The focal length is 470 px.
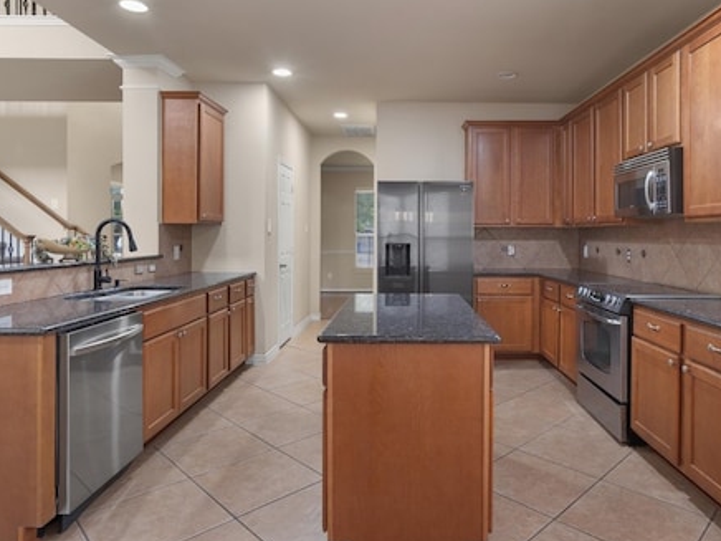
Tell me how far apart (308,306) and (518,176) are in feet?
11.7

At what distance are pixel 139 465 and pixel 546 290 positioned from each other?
3.46m

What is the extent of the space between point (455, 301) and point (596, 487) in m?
1.19

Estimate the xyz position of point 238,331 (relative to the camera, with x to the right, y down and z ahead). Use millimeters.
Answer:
(-1037, 521, 4300)

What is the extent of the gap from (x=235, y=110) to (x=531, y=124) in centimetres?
297

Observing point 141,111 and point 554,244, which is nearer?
point 141,111

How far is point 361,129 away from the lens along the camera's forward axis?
648 centimetres

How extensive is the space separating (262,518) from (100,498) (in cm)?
86

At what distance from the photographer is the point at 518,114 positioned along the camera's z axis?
198 inches

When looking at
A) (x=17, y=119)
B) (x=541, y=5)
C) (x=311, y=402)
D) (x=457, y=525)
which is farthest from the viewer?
(x=17, y=119)

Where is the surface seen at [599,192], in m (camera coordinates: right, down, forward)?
(2.04, -0.66, 3.79)

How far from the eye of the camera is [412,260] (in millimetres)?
4575

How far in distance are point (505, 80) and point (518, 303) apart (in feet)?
7.01

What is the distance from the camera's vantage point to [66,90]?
5060 millimetres

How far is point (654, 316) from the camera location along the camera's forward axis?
8.25 ft

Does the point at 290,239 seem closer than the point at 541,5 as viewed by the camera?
No

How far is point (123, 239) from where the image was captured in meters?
4.73

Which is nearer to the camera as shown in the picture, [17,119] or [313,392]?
[313,392]

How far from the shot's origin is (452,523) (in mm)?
1836

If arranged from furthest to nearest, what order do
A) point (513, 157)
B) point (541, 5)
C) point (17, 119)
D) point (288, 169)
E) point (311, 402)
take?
point (17, 119) > point (288, 169) > point (513, 157) > point (311, 402) > point (541, 5)

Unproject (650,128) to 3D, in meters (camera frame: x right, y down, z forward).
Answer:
(1.94, -0.95, 2.91)

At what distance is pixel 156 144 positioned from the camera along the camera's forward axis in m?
4.12

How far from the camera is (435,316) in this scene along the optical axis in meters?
2.20
